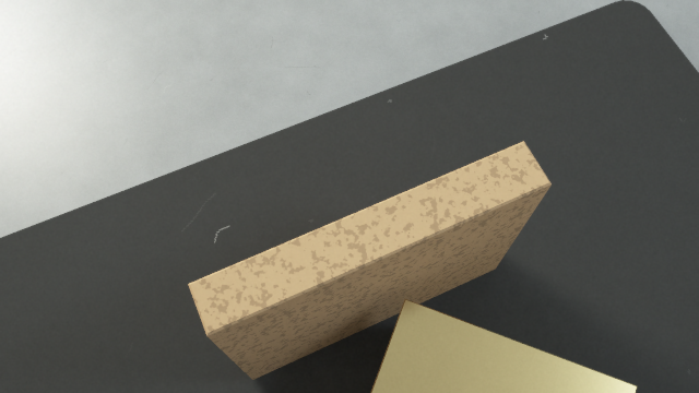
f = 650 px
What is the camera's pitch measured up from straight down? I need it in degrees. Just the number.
24
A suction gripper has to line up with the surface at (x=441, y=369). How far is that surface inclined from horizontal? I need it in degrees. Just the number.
0
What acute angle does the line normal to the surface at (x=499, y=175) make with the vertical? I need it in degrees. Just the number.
0
